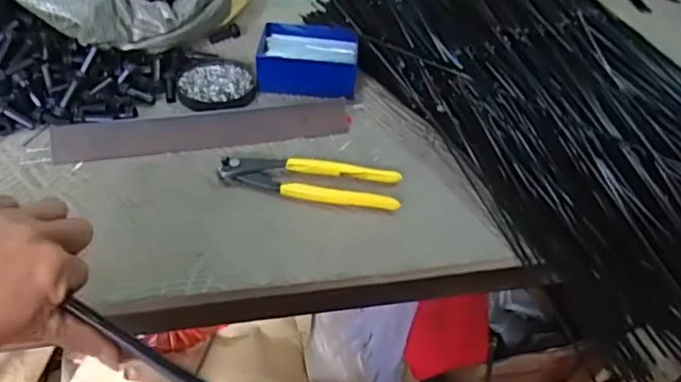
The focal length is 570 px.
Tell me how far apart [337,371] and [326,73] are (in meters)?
0.728

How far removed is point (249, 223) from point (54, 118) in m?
0.245

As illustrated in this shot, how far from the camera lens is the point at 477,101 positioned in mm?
573

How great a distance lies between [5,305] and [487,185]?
1.294ft

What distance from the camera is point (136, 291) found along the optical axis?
426 mm

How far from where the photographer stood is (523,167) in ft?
1.723

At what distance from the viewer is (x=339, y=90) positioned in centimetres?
62.9

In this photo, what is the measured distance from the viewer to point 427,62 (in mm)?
603

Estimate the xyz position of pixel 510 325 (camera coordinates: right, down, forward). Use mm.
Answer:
(335, 265, 1148)

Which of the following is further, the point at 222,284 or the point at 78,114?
the point at 78,114

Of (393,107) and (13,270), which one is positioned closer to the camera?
(13,270)

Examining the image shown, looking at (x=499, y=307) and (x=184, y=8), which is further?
(x=499, y=307)

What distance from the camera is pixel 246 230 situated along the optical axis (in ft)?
1.591

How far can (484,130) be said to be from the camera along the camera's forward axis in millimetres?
555

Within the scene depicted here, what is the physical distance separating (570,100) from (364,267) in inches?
9.78

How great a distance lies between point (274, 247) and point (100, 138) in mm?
214

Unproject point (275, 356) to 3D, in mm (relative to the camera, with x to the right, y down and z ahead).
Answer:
(-130, 329, 1138)

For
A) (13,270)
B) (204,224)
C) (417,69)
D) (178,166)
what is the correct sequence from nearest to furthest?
(13,270) → (204,224) → (178,166) → (417,69)

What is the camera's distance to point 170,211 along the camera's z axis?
490 millimetres

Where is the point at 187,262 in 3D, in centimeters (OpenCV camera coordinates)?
(-12.2, 5.7, 45.5)

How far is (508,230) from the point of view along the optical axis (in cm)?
49.9

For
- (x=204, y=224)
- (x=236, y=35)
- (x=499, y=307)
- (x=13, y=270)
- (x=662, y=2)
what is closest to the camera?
(x=13, y=270)

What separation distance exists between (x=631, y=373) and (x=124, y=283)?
2.843ft
